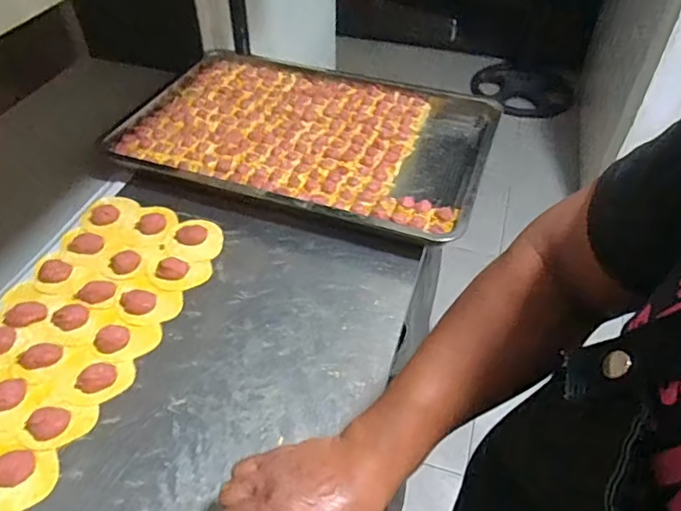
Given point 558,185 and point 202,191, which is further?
point 558,185

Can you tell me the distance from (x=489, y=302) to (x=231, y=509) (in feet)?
0.827

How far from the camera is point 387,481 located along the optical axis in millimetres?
407

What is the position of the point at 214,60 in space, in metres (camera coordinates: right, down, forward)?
(-0.247, -0.382, 1.063)

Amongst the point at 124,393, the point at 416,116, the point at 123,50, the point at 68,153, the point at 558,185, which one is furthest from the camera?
the point at 558,185

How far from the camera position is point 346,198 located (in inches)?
30.75

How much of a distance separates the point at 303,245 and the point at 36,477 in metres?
0.408

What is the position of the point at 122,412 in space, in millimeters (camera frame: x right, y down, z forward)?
(-235, 169, 586)

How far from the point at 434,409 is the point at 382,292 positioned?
11.70 inches

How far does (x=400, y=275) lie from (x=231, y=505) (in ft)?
1.302

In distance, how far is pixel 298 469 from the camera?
0.412 m

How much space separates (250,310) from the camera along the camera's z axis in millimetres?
685

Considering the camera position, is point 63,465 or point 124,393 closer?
point 63,465

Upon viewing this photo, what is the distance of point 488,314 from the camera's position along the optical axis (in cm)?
41.3

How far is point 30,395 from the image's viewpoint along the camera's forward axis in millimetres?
596

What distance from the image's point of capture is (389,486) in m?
0.407

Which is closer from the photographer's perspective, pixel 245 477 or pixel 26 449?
pixel 245 477

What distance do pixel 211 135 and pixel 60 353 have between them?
421 millimetres

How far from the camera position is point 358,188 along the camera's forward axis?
2.622ft

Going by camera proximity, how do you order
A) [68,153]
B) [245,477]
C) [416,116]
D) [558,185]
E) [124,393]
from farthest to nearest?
1. [558,185]
2. [68,153]
3. [416,116]
4. [124,393]
5. [245,477]

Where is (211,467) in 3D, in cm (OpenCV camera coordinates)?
(-12.9, 21.1, 54.1)

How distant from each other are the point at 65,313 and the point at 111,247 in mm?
115

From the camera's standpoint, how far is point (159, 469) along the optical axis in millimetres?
540
